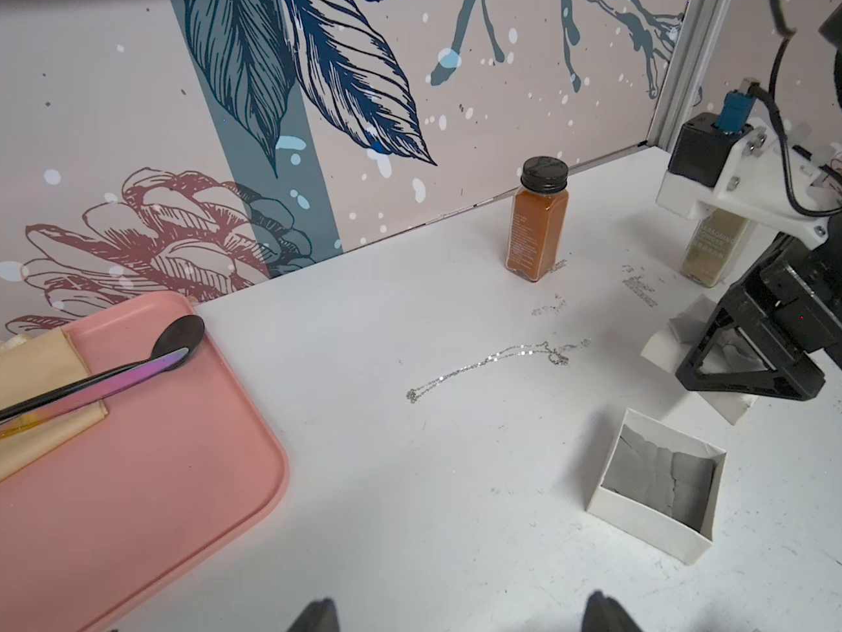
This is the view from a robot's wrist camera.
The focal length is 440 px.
(1) From the camera's perspective, should a hand pushing the amber jar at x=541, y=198 sideways away from the gripper start on its left or right side?
Solution: left
(2) If a plan requires the amber jar to be right of the gripper in the camera view, is that requirement met?
Solution: yes
